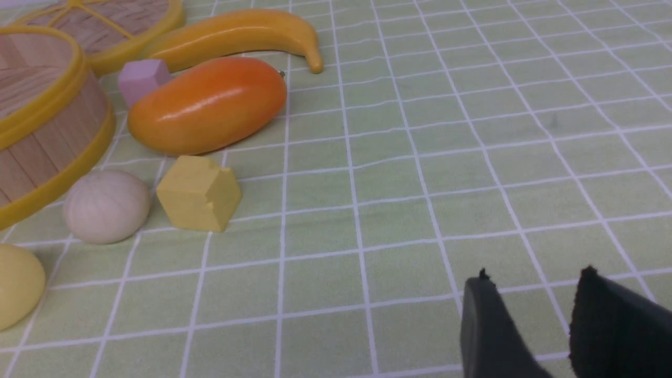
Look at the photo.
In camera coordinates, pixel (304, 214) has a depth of 306 millimeters.
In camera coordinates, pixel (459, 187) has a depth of 309 millimeters.
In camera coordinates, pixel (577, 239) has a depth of 269 millimeters.
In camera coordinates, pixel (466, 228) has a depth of 283 millimeters.
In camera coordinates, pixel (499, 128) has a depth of 347 millimeters.
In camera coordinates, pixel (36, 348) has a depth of 255 millimeters.
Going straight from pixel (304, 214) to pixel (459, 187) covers 101 millimeters.
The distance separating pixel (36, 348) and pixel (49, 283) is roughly 45 millimeters.
